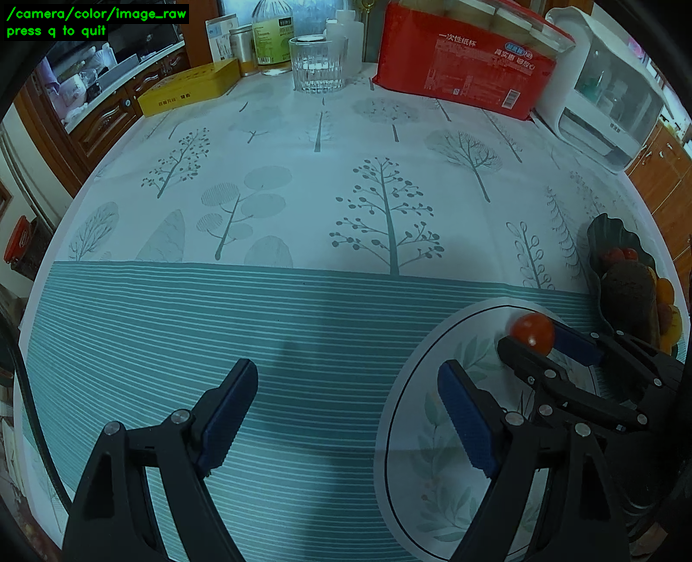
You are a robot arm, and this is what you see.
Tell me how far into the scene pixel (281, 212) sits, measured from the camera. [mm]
Pixel (281, 212) appears at a camera distance of 196 millimetres.
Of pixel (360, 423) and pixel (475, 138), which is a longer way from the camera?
Depth comparison of pixel (360, 423) and pixel (475, 138): the farther is pixel (475, 138).
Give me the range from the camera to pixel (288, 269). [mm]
From the look of it, pixel (288, 269) is 175 millimetres from the camera.
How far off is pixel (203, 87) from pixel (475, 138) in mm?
The estimated distance from pixel (203, 87) to pixel (475, 138) is 416 millimetres.
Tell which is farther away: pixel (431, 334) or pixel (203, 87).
Checking pixel (431, 334) against pixel (203, 87), the farther from the camera turns out to be pixel (203, 87).
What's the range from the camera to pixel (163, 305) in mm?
Looking through the camera, pixel (163, 305) is about 161 millimetres away.
